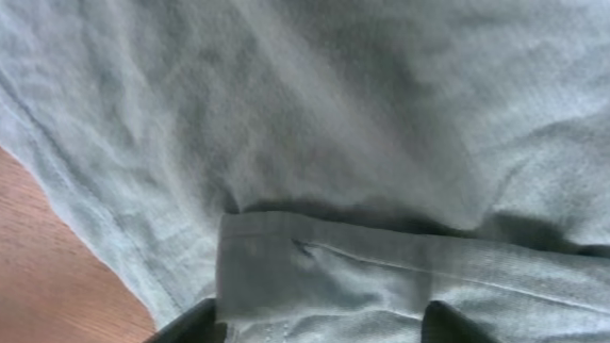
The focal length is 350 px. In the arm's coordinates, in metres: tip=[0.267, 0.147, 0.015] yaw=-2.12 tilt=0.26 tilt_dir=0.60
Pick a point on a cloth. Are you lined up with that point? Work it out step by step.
Cloth: at (446, 117)
Where the gripper would land: (334, 281)
Offset right in the picture: about 0.029 m
Offset up in the picture: about 0.052 m
Picture right, in the arm's axes = (cos(yaw), sin(yaw)) = (cos(-2.12), sin(-2.12)) = (-0.522, -0.853)
Picture up, in the arm's axes = (-sin(yaw), cos(yaw)) = (0.853, -0.522)
Move = offset right * picture right + offset up * picture up = 0.029 * (-0.522, -0.853) + 0.052 * (0.853, -0.522) = (0.029, -0.052) m
New position = tip + move = (0.267, 0.147) + (0.029, -0.052) = (0.296, 0.095) m
Length of the move = sqrt(0.029^2 + (-0.052)^2) = 0.060 m
Lined up (within 0.02 m)? 0.060 >= 0.02, so no
